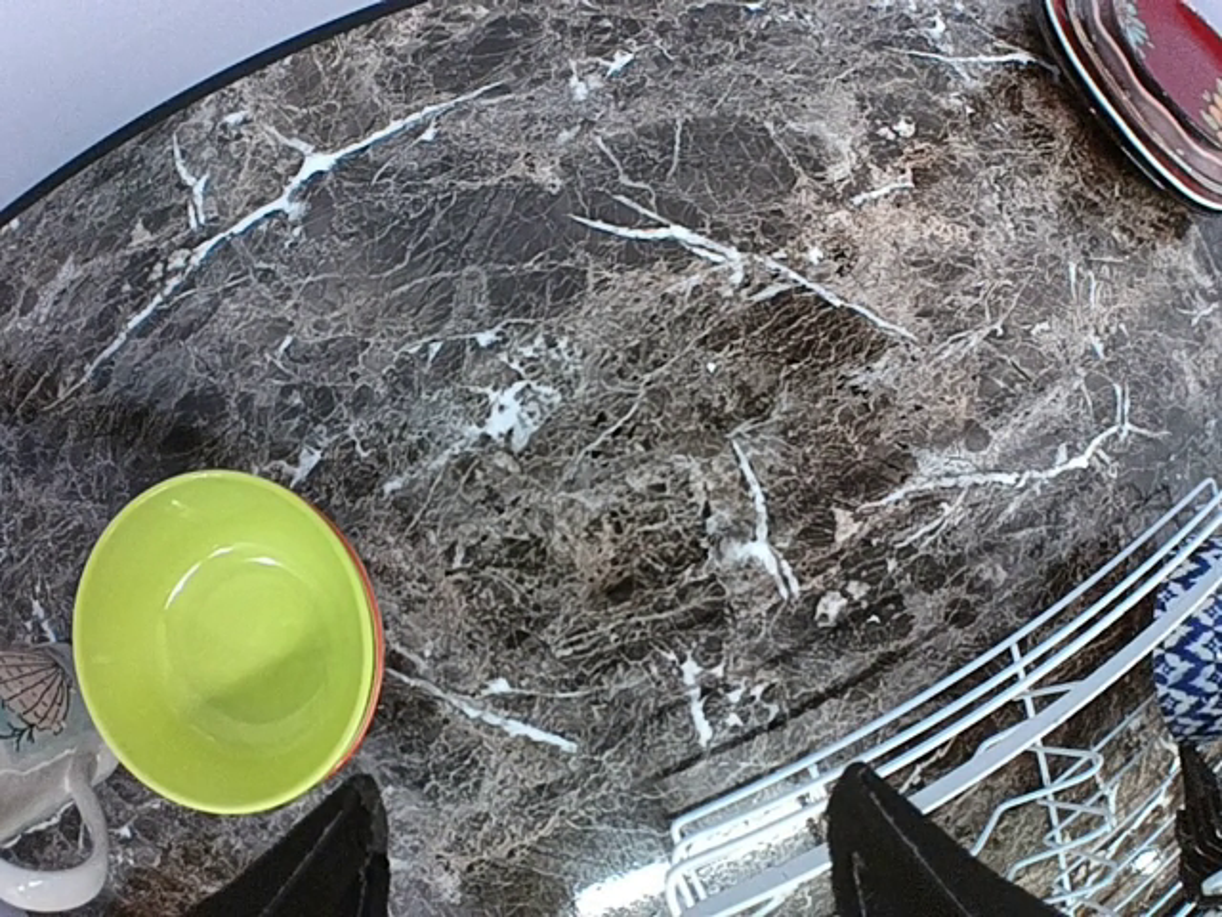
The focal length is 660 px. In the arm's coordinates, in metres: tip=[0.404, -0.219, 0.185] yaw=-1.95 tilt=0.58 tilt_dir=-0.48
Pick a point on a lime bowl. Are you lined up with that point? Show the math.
Lime bowl: pixel (226, 625)
Spot straight below the gripper: (579, 659)
Gap right in the picture ≈ -0.134 m
Gap up in the picture ≈ 0.013 m
Picture right, in the arm's axes = (cos(yaw), sin(yaw)) = (cos(-1.95), sin(-1.95)) = (-0.370, -0.929)
Picture up, in the arm's axes = (-sin(yaw), cos(yaw)) = (0.929, -0.370)
Move = gap right * picture right + gap up * picture up = -0.134 * (-0.370, -0.929) + 0.013 * (0.929, -0.370) = (0.062, 0.120) m
Target = tip + move = (0.404, -0.219) + (0.062, 0.120) = (0.466, -0.099) m
Distance to move = sqrt(0.062^2 + 0.120^2) = 0.135 m
Lined up (within 0.02 m)? 0.135 >= 0.02, so no
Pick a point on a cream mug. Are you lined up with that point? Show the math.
Cream mug: pixel (52, 721)
Spot straight below the gripper: (579, 659)
Gap right in the picture ≈ -0.221 m
Gap up in the picture ≈ -0.034 m
Picture right, in the arm's axes = (cos(yaw), sin(yaw)) = (cos(-1.95), sin(-1.95)) = (-0.370, -0.929)
Picture up, in the arm's axes = (-sin(yaw), cos(yaw)) = (0.929, -0.370)
Move = gap right * picture right + gap up * picture up = -0.221 * (-0.370, -0.929) + (-0.034) * (0.929, -0.370) = (0.050, 0.218) m
Target = tip + move = (0.404, -0.219) + (0.050, 0.218) = (0.454, -0.001) m
Distance to move = sqrt(0.050^2 + 0.218^2) = 0.224 m
Lined up (within 0.02 m)? 0.224 >= 0.02, so no
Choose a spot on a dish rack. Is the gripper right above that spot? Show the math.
Dish rack: pixel (1041, 759)
Spot straight below the gripper: (579, 659)
Gap right in the picture ≈ 0.238 m
Gap up in the picture ≈ -0.075 m
Picture right, in the arm's axes = (cos(yaw), sin(yaw)) = (cos(-1.95), sin(-1.95)) = (-0.370, -0.929)
Picture up, in the arm's axes = (-sin(yaw), cos(yaw)) = (0.929, -0.370)
Move = gap right * picture right + gap up * picture up = 0.238 * (-0.370, -0.929) + (-0.075) * (0.929, -0.370) = (-0.158, -0.193) m
Target = tip + move = (0.404, -0.219) + (-0.158, -0.193) = (0.246, -0.412) m
Distance to move = sqrt((-0.158)^2 + (-0.193)^2) = 0.249 m
Lined up (within 0.02 m)? 0.249 >= 0.02, so no
